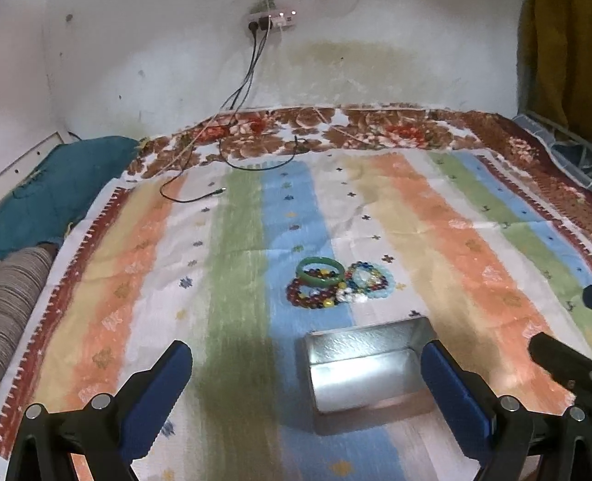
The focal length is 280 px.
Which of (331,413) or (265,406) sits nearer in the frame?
(331,413)

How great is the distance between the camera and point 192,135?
0.927m

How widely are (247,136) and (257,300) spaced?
69.4cm

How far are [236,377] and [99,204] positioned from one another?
0.684m

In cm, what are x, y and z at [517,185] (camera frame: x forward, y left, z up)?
(67.1, -68.6, 19.0)

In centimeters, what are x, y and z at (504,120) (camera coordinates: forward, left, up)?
(90.0, -89.2, 55.2)

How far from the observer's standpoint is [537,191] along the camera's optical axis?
64.7 cm

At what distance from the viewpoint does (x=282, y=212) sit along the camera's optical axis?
568 millimetres

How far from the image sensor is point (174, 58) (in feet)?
2.651

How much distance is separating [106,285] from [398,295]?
0.501 meters

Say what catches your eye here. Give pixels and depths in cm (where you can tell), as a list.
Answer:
- pale blue bead bracelet [370,280]
- green bangle [320,269]
- dark red bead bracelet [308,295]
- striped cloth [462,248]: 44.9 cm
- teal pillow [49,193]

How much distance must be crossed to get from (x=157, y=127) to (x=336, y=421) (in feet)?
3.696

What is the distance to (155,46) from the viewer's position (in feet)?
2.504

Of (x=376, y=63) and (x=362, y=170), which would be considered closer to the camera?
(x=362, y=170)

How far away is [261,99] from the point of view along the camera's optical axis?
953 mm

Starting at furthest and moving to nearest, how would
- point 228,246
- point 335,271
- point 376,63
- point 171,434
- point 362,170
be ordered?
point 376,63
point 362,170
point 228,246
point 335,271
point 171,434

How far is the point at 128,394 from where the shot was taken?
6.7 centimetres

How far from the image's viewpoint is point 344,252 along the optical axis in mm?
459
